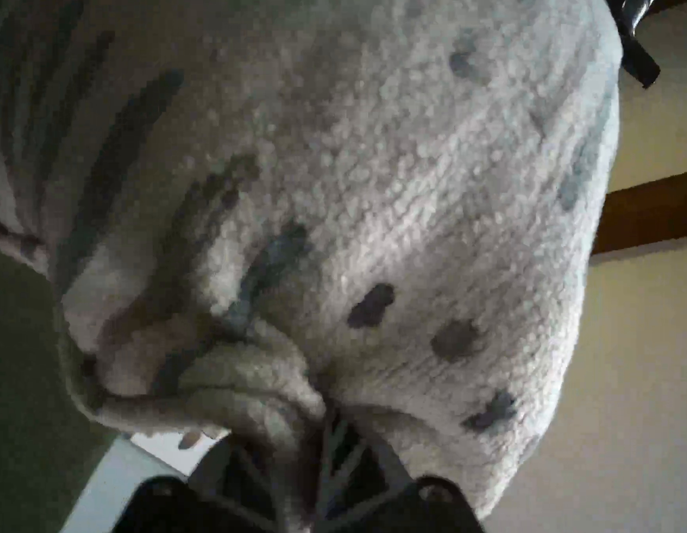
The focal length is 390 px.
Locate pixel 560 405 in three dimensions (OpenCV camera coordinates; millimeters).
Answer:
(986, 605, 1660)

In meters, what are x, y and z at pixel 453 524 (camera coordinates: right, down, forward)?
(0.021, 0.046, 0.063)

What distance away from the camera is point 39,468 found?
403 mm

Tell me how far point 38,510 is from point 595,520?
1.717 m

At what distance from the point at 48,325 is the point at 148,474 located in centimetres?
59.1

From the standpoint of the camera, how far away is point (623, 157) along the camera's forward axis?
253.3 cm

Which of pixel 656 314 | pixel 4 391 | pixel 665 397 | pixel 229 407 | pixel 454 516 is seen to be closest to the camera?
pixel 454 516

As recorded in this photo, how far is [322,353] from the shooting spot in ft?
0.315

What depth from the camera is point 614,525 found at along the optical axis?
3.872ft

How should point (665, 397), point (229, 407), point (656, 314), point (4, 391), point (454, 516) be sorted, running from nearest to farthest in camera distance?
point (454, 516) → point (229, 407) → point (4, 391) → point (665, 397) → point (656, 314)

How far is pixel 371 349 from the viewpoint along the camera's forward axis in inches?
3.78

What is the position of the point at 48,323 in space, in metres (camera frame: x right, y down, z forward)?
(-0.372, 0.066, 0.421)

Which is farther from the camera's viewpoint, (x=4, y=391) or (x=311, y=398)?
(x=4, y=391)

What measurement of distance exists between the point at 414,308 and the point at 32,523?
63.4 cm

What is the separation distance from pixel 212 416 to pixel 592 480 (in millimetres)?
1805

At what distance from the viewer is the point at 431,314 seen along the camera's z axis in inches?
3.65

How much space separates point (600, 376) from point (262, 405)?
1.985 metres

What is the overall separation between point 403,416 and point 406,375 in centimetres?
1.2

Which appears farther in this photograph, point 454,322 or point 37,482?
point 37,482

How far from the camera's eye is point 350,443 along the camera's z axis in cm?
8.9

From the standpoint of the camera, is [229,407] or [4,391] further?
[4,391]

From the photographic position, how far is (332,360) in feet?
0.319

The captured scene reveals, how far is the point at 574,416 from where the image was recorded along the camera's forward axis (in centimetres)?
158.5
